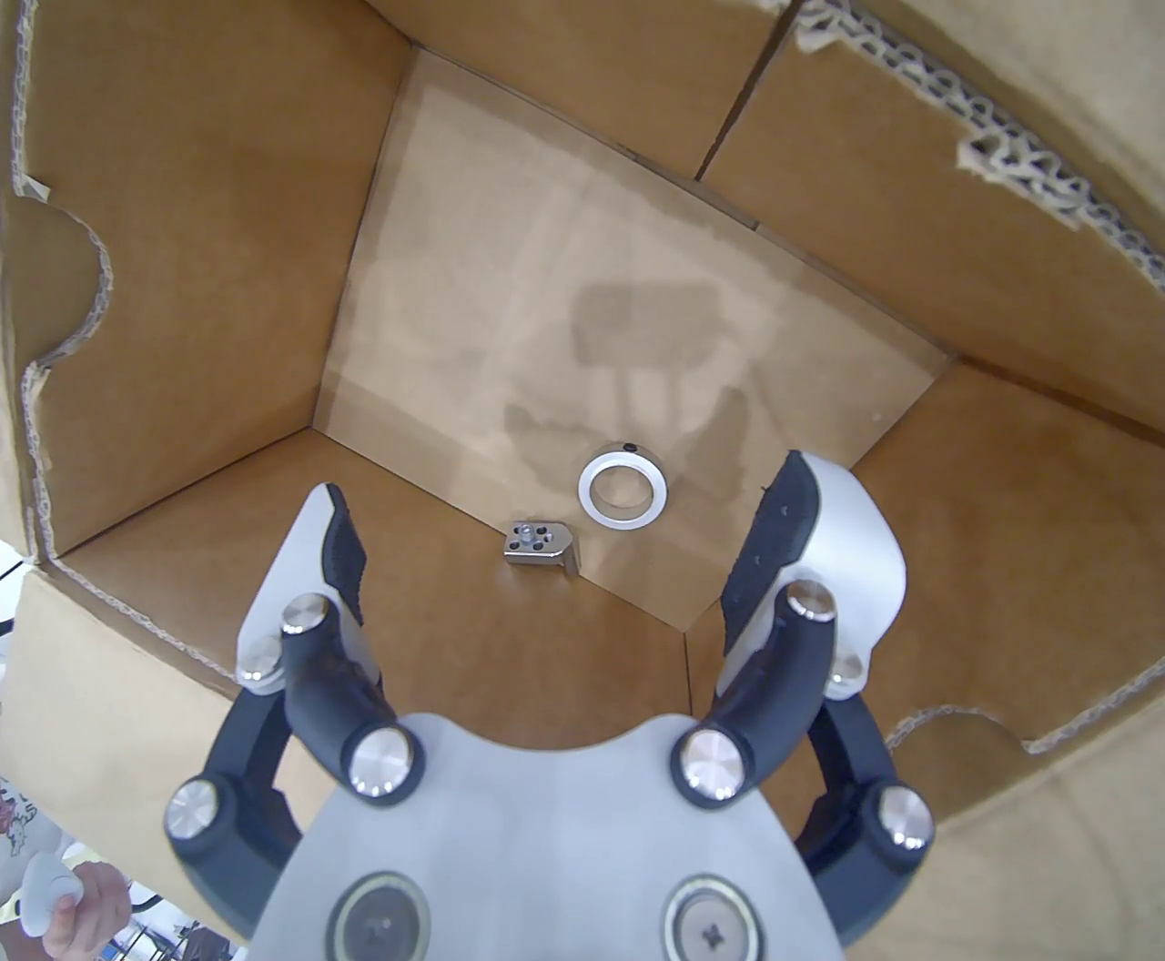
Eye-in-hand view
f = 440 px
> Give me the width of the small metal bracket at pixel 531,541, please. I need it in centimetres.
2.7 centimetres or so.
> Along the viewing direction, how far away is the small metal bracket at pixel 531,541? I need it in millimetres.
Around 268 millimetres.
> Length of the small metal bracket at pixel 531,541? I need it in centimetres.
Around 4.4 centimetres, longest side.
